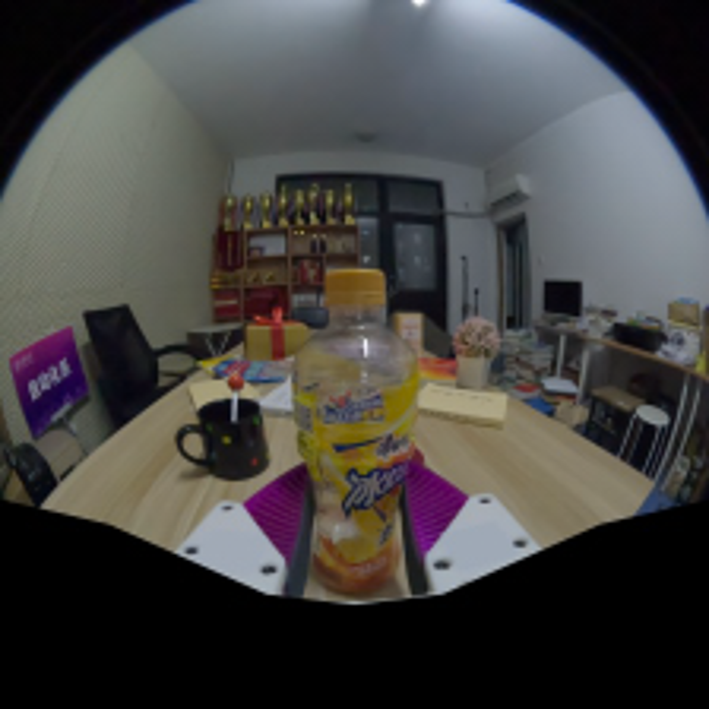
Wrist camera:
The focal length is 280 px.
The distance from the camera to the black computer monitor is 2.180 m.
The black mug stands 0.078 m high.
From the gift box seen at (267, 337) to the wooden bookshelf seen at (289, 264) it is 2.552 m.
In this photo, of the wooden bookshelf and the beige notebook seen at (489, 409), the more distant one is the wooden bookshelf.
